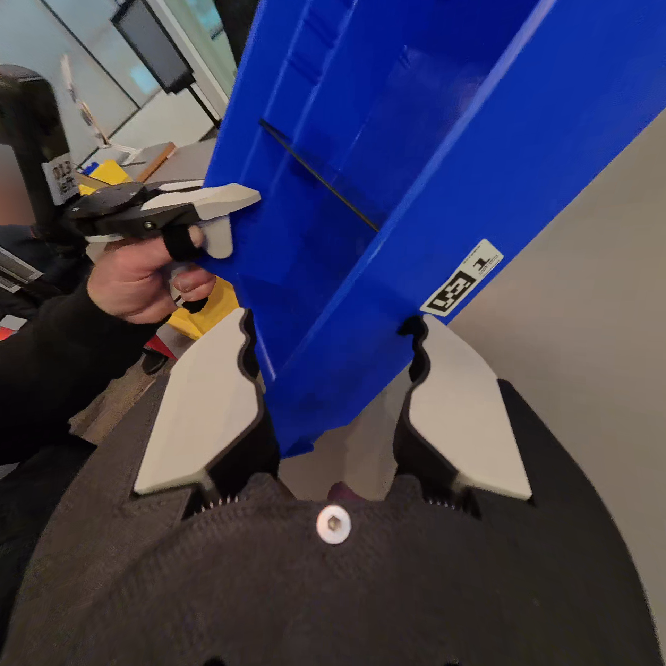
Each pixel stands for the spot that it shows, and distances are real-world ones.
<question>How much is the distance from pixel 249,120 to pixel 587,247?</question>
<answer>Roughly 0.315m in a straight line.</answer>
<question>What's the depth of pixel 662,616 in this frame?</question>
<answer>Maybe 0.147m.</answer>
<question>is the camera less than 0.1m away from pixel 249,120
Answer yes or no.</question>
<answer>no</answer>
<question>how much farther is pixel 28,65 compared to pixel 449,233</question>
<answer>By about 3.134m.</answer>
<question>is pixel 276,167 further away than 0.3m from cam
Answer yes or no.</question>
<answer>no</answer>
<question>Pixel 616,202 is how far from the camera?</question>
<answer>0.268m.</answer>
